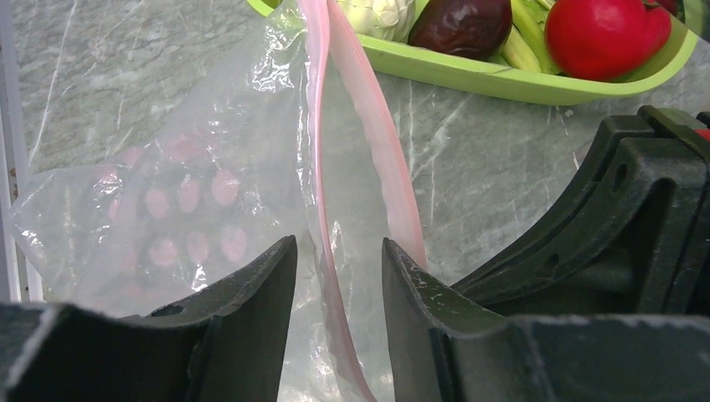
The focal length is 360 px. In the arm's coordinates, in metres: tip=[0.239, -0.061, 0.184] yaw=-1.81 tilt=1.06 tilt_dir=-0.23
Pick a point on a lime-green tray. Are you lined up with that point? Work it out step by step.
Lime-green tray: pixel (420, 64)
Spot straight below the gripper: (353, 257)
Offset right in the picture ≈ 0.051 m
Offset up in the picture ≈ 0.140 m
Picture right, in the arm's axes = (cos(yaw), sin(yaw)) = (cos(-1.81), sin(-1.81)) = (-0.237, -0.972)
Picture up, in the arm's axes = (-sin(yaw), cos(yaw)) = (0.972, -0.237)
Move = offset right × picture right + offset up × picture up = 0.051 × (-0.237, -0.972) + 0.140 × (0.972, -0.237) = (0.124, -0.083) m
Goal = tip + move = (0.239, -0.061) + (0.124, -0.083) = (0.363, -0.144) m
Length of the move = √(0.124² + (-0.083)²) = 0.149 m
Lined up (within 0.02 m)? 0.149 ≥ 0.02, so no
